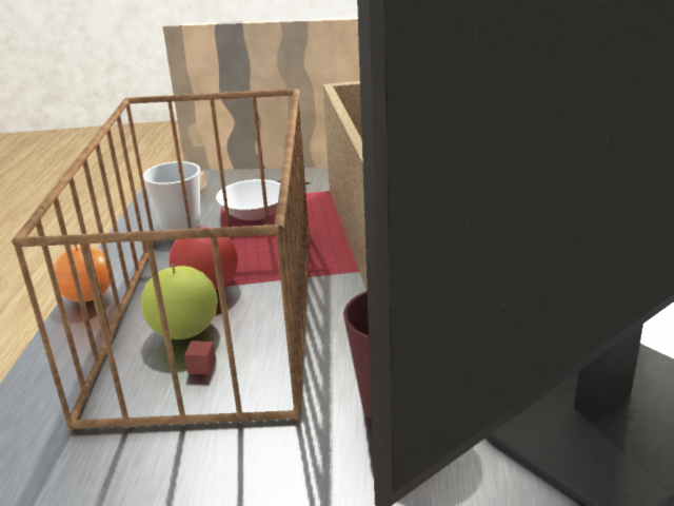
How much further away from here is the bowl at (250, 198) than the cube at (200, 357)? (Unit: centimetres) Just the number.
36.9
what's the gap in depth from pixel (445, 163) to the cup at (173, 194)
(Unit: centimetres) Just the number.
63.1
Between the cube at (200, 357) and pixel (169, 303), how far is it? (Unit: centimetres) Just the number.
7.0
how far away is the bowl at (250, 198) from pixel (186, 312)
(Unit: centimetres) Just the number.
37.4
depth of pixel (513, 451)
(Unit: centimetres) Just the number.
64.7
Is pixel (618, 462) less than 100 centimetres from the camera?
Yep.
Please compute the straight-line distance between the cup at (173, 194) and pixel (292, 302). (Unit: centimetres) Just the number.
39.4
